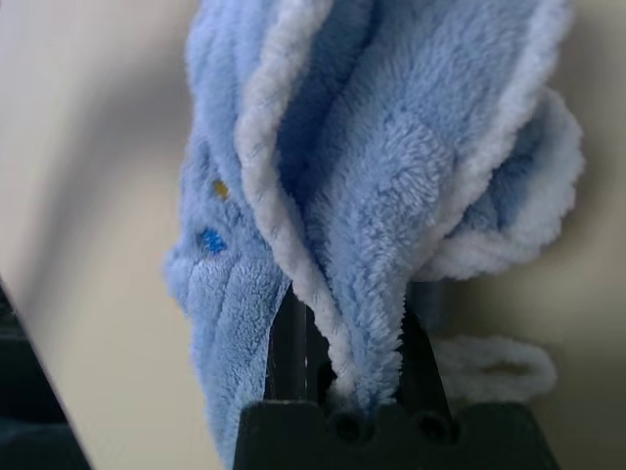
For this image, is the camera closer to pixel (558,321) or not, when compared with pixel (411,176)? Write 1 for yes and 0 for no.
0
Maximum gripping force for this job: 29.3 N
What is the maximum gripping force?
The maximum gripping force is 29.3 N.
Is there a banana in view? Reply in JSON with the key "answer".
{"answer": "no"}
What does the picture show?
A fluffy blue cloth with white edging is held by a dark gripper above a pale surface.
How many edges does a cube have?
Twelve edges
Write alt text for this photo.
Close-up of a dark gripper and a soft blue cloth with a white border.
